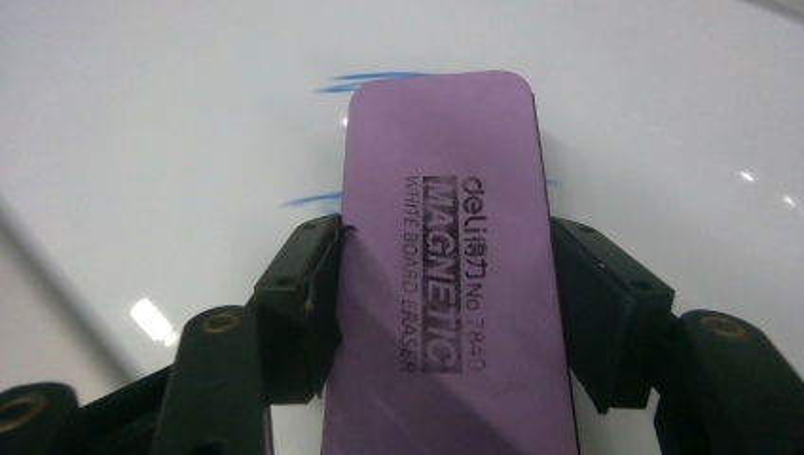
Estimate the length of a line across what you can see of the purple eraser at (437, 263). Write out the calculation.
Physical size: about 4.2 cm
Endpoints: (344, 263), (552, 263)
Size in pixels = 552 - 344 = 208 px
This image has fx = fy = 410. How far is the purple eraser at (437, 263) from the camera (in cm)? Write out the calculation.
Distance from the camera = focal length * physical size / size in pixels = 410 * 4.2 / 208 = 8.3 cm
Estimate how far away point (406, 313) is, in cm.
8.2
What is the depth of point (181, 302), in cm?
12.9
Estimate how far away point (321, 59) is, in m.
0.161
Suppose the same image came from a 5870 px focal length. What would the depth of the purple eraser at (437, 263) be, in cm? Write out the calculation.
Distance from the camera = focal length * physical size / size in pixels = 5870 * 4.2 / 208 = 118.5 cm
